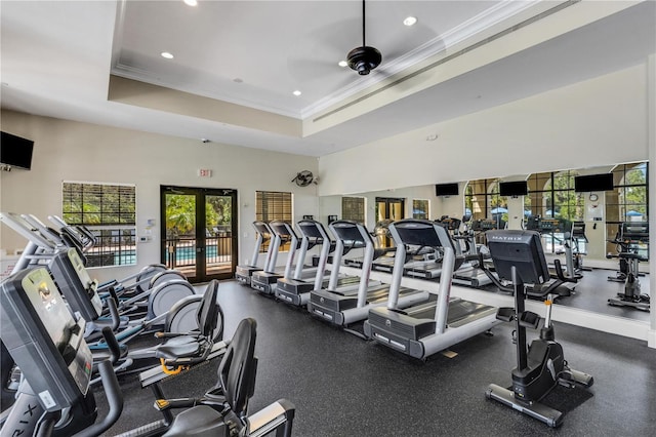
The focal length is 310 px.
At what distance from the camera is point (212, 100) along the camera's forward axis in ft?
19.6

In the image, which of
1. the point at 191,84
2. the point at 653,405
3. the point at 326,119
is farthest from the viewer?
the point at 326,119

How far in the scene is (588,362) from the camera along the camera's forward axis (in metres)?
3.18

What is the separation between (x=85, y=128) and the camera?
6.07 m

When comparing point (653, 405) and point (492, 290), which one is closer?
point (653, 405)

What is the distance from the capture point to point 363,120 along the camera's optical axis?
19.8ft

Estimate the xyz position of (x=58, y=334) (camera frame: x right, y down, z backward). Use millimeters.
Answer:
(-941, 407, -1073)

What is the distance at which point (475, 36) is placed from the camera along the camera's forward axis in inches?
157

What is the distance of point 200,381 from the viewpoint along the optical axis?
9.67 ft

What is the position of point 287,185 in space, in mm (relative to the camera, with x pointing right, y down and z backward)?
(-1164, -958, -8820)

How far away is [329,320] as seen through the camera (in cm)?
435

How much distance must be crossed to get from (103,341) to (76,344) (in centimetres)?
273

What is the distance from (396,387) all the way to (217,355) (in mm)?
1638

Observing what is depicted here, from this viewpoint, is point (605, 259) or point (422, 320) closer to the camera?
point (422, 320)

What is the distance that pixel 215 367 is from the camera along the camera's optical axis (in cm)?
319

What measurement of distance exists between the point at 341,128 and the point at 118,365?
5399 millimetres

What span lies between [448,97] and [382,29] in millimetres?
1603

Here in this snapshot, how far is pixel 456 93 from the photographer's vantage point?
187 inches

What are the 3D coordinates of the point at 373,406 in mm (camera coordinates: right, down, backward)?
(374, 1541, -2514)

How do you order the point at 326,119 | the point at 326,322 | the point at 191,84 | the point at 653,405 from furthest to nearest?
1. the point at 326,119
2. the point at 191,84
3. the point at 326,322
4. the point at 653,405

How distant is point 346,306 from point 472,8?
4.05m

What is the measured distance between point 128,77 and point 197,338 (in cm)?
475

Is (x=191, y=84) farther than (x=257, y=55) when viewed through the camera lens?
Yes
